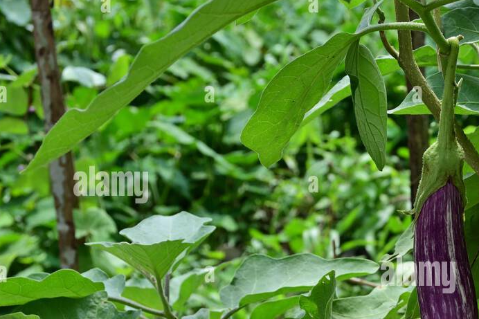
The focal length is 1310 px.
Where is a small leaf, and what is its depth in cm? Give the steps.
Pixel: (369, 102)
Endpoints: (357, 41), (381, 169)
Apparent size = sqrt((381 - 357)^2 + (169 - 41)^2) = 130 px
Actual size ≈ 9.7 cm
Depth = focal length * actual size / apparent size = 1310 * 9.7 / 130 = 97.7 cm
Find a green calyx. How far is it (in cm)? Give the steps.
Pixel: (445, 144)
Endpoints: (417, 217), (456, 37)
Apparent size = sqrt((456 - 417)^2 + (217 - 37)^2) = 184 px
Actual size ≈ 12.7 cm
Depth = focal length * actual size / apparent size = 1310 * 12.7 / 184 = 90.4 cm
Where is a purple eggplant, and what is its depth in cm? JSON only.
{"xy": [445, 290], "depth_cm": 90.6}
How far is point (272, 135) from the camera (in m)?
0.965
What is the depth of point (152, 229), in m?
1.205
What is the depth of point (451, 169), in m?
0.899
